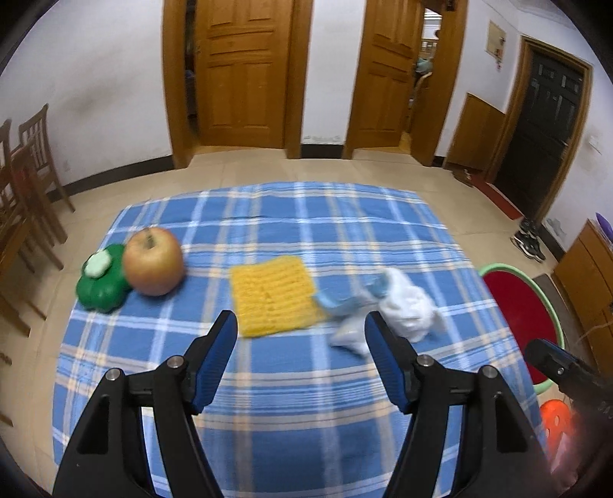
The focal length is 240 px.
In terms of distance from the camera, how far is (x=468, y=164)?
200.8cm

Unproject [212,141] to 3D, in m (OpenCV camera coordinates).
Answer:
(-0.814, -0.995, 1.823)

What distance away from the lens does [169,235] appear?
0.679 ft

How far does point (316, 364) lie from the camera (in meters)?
0.185

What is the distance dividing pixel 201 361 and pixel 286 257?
6.86 inches

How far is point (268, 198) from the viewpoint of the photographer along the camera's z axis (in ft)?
1.122

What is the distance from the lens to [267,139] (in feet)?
5.867

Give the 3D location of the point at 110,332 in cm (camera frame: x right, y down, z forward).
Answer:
(-20.1, 8.2, 17.3)

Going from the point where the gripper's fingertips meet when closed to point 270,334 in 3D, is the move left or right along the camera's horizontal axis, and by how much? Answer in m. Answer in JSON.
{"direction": "left", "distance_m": 0.029}

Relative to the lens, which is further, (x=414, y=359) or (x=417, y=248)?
(x=417, y=248)

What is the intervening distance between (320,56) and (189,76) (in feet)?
4.000

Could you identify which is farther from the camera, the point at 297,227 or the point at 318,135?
the point at 318,135

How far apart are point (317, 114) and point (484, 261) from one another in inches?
58.93

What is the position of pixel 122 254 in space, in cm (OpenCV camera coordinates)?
(-21.3, 0.1, 21.6)

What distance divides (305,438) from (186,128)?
197.5 cm

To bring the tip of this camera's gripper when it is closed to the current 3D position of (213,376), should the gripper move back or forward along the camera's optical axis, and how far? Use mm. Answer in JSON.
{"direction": "back", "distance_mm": 52}

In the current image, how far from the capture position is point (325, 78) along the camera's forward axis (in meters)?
1.300

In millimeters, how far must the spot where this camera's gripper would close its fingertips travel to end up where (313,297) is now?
84

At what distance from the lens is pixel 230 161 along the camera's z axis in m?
1.654

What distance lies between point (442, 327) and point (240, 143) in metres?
2.050

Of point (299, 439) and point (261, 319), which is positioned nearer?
point (299, 439)

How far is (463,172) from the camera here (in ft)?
6.258

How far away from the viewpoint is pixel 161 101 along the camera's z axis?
114.1 cm

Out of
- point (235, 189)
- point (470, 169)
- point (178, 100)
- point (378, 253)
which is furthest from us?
point (470, 169)

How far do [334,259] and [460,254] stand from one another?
0.657ft

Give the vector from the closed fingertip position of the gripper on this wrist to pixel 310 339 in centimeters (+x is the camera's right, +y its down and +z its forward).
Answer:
(0.7, 4.2, 7.1)

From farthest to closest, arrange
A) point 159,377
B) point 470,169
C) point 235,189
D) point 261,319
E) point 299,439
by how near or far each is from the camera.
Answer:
point 470,169, point 235,189, point 261,319, point 299,439, point 159,377
